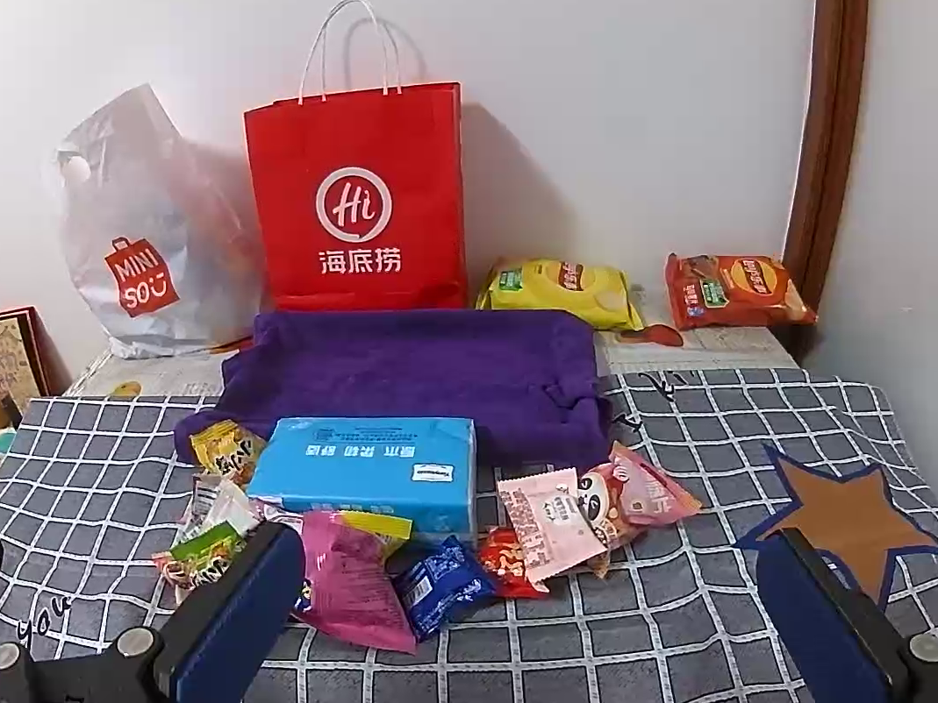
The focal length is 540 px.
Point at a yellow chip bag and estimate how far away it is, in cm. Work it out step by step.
Location: (596, 295)
Opposite edges: (491, 278), (632, 303)
Span in pixels = sqrt((632 - 491)^2 + (303 - 278)^2) = 143 px
True span ≈ 16.7 cm
Distance from the camera = focal length * true span / span in pixels = 540 * 16.7 / 143 = 63.1 cm
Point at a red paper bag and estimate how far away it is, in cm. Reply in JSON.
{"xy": [356, 176], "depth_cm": 51.2}
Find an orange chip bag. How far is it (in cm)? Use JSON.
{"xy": [707, 287], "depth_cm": 64.5}
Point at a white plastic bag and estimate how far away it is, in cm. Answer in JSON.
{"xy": [161, 255], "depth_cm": 48.6}
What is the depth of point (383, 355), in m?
0.56
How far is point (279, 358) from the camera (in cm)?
52.8
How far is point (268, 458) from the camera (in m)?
0.35
